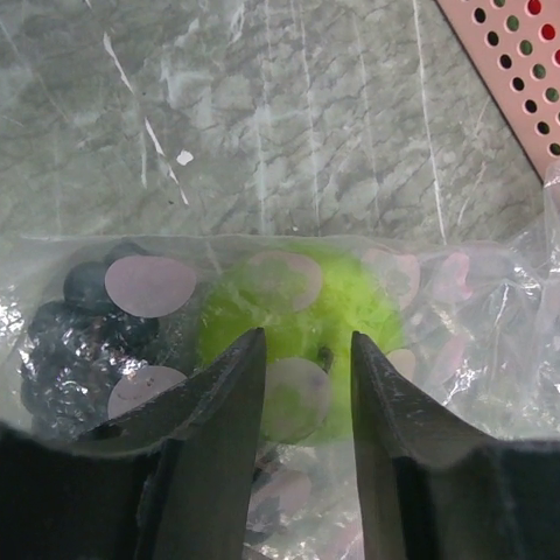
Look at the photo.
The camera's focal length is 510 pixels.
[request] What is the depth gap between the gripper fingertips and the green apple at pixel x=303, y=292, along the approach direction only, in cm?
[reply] approximately 2.2 centimetres
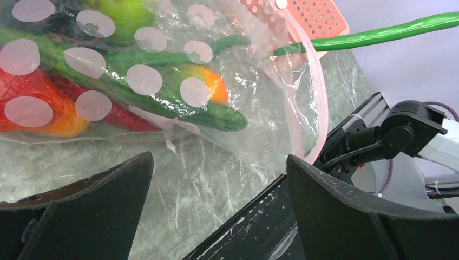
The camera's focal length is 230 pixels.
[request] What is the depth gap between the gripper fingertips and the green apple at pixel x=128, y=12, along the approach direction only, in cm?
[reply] approximately 12.7 centimetres
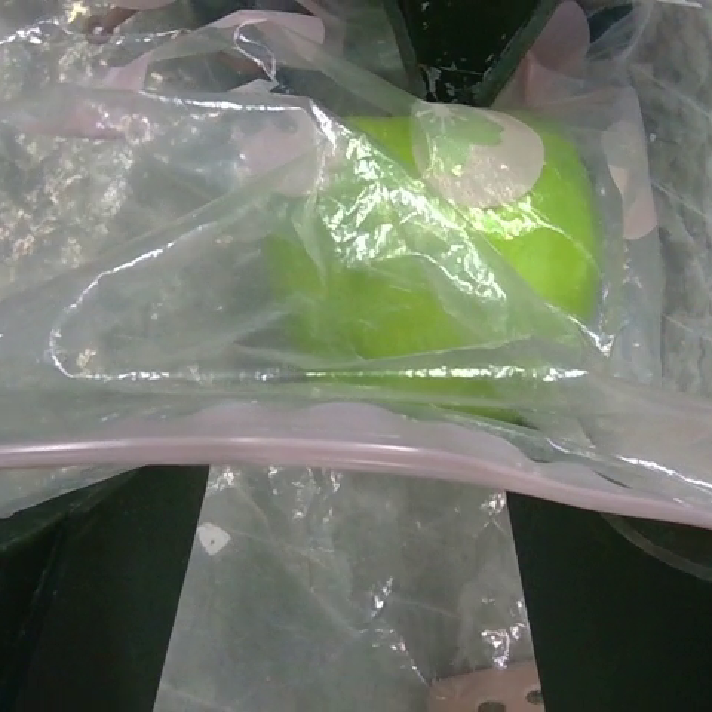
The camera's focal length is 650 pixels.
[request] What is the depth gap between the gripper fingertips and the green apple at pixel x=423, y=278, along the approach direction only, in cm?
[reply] approximately 1.8 centimetres
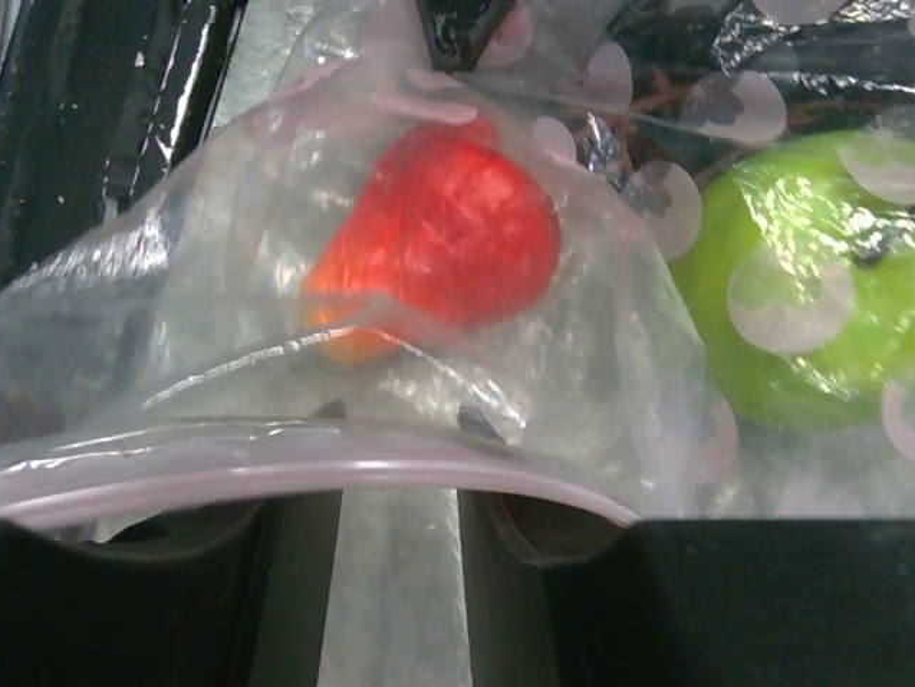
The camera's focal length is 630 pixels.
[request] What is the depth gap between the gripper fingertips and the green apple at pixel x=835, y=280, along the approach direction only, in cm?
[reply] approximately 2.7 centimetres
